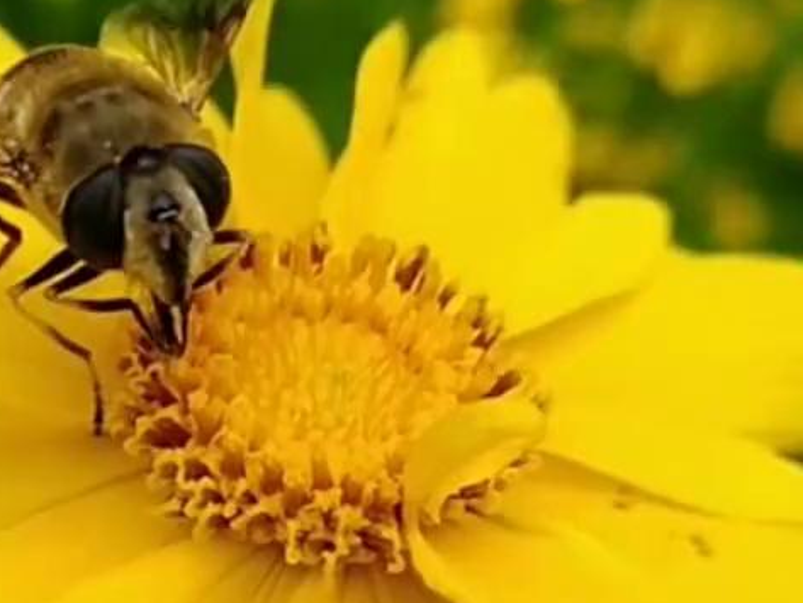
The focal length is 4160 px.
Distance (pixel (5, 311), the flower disc floret at pixel (313, 398))	12 millimeters
depth at the flower disc floret at pixel (313, 398)	143 millimeters
direct distance pixel (204, 530)–the hoverfly at pixel (80, 155)	14 millimeters
measured depth of the hoverfly	143 millimeters
